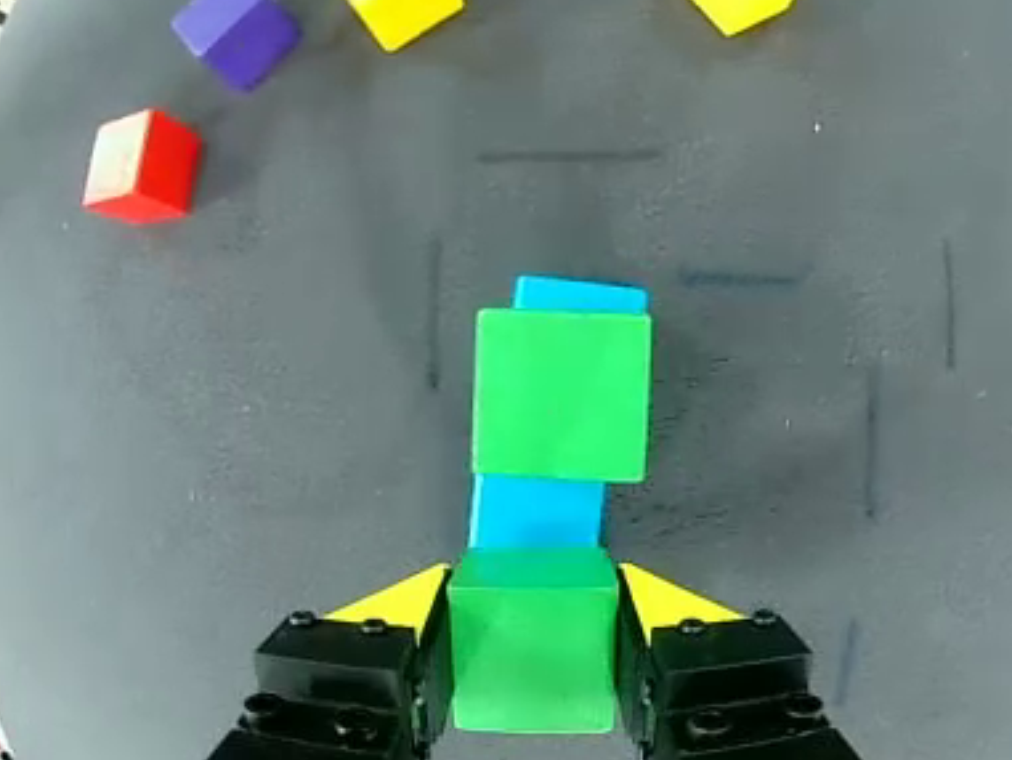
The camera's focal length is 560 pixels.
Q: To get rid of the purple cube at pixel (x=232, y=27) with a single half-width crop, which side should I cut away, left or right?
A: Left
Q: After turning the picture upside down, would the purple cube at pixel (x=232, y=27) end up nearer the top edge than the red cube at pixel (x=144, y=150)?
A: No
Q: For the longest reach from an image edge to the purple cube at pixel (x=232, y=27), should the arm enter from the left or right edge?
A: Right
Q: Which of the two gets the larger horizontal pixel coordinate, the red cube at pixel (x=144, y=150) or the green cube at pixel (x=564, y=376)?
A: The green cube
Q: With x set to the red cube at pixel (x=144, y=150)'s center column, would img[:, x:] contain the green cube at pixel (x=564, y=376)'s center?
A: Yes
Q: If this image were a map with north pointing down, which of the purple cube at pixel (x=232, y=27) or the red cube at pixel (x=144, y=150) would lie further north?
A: The red cube
